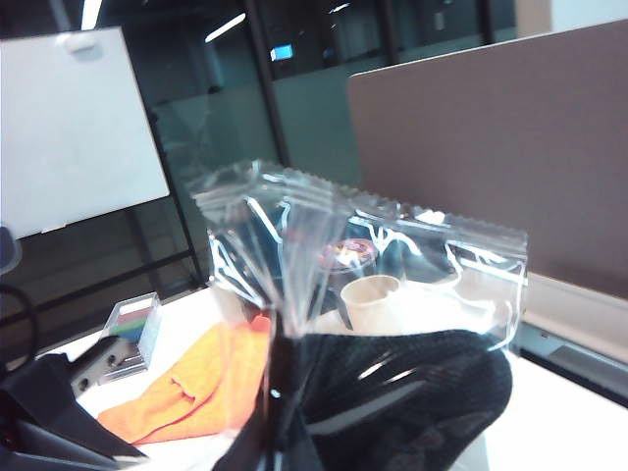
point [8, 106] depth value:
1.842 m
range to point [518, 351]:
0.528 m
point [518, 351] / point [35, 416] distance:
0.501 m
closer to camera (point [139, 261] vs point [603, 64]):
point [603, 64]
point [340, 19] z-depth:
3.001 m
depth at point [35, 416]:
0.166 m
